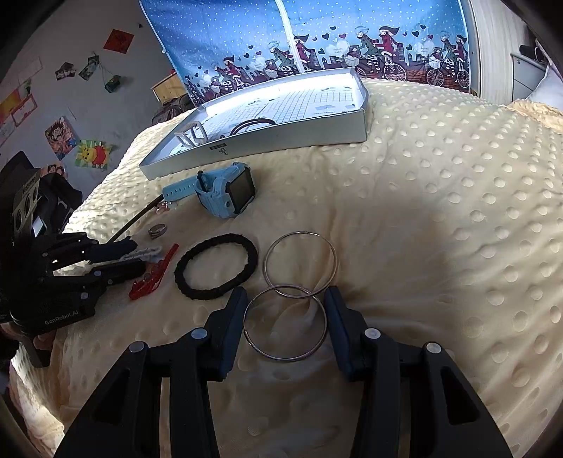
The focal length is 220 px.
**Question:** The spot at <263, 111> — depth, in centimetres?
**Answer:** 32.1

**Question:** From the camera, how far is the spot at <279, 188>, in centimetres?
**Answer:** 19.1

**Question:** From where this photo was taken, how far away is the spot at <320, 353>, in centimetres?
**Answer:** 8.7

**Question:** Does the spot at <146, 116> fall at a range of less than 90 centimeters from the camera? (Y/N)
**Answer:** N

**Question:** Depth order question: does the spot at <328, 68> come after the spot at <166, 165> going away from the camera? (Y/N)
**Answer:** Y

**Question:** Tell me the distance from the viewpoint to the spot at <178, 392>. (Unit: centimetres)
**Answer:** 4.3

**Question:** If you measured straight from the spot at <166, 165> to the spot at <146, 116> with a ruler, what would you get, in centimetres?
**Answer:** 239.8

